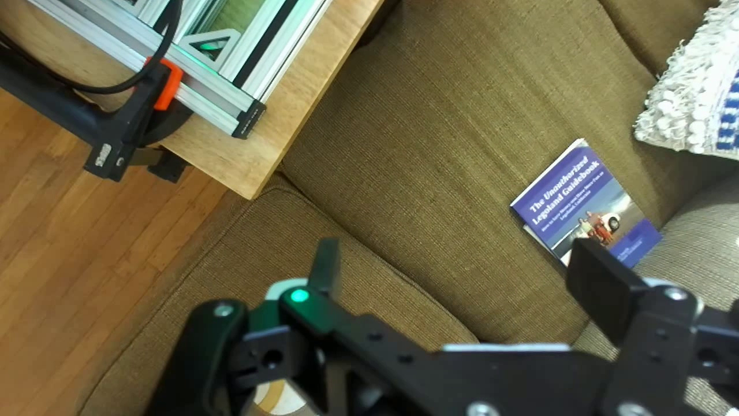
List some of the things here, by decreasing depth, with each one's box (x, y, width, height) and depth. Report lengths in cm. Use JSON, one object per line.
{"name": "purple book", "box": [511, 139, 150, 129], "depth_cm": 68.4}
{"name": "gray cushion", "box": [574, 175, 165, 241], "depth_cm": 64.4}
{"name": "white fringed pillow", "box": [635, 0, 104, 160], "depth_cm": 62.2}
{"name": "black orange clamp", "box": [0, 47, 192, 135], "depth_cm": 33.5}

